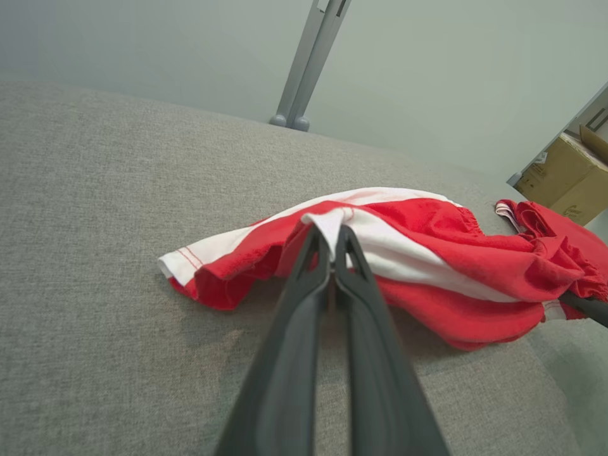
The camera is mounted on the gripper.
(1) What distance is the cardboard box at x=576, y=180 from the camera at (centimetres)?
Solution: 88.5 cm
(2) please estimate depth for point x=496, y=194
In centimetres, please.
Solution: 46.4 cm
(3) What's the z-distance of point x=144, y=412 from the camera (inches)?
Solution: 5.4 in
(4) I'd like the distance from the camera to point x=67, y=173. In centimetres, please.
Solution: 20.2 cm
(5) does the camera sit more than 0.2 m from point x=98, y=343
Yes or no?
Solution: No
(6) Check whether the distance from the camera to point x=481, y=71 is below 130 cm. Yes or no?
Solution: Yes
